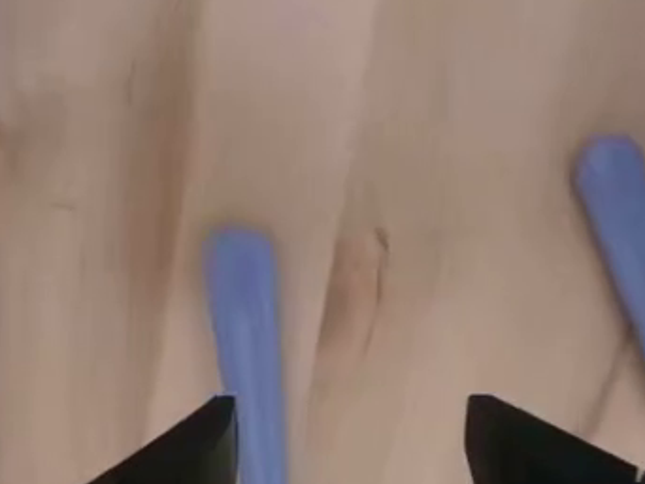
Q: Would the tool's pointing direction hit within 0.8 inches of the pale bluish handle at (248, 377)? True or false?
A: false
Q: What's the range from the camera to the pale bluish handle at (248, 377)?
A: 6.7 inches
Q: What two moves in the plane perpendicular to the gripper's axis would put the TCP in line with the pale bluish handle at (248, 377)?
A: left 1.0 inches, down 0.8 inches
